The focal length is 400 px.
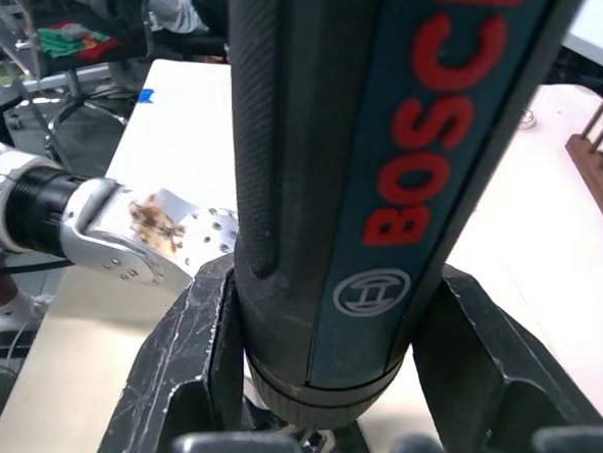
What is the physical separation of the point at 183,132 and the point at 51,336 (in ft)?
0.978

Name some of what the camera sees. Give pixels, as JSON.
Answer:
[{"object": "electric screwdriver", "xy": [380, 163]}]

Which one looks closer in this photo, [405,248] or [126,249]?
[405,248]

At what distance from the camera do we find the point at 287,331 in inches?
2.67

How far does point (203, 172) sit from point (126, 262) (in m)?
0.224

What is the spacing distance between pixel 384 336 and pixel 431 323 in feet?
0.045

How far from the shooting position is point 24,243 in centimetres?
25.6

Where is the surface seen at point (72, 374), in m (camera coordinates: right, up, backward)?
(-0.154, -0.100, -0.267)

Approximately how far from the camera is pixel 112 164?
443 millimetres

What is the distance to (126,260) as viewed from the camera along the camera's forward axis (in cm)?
23.9

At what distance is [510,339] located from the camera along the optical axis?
2.47 inches

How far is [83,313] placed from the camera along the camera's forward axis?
0.300 meters

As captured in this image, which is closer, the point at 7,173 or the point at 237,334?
the point at 237,334

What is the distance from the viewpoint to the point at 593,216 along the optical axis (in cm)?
47.1

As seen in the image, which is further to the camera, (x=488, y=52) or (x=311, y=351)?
(x=311, y=351)

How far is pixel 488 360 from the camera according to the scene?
0.198 ft

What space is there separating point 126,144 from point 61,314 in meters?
0.243

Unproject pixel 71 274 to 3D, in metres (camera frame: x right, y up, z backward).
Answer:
(-0.186, -0.039, -0.322)
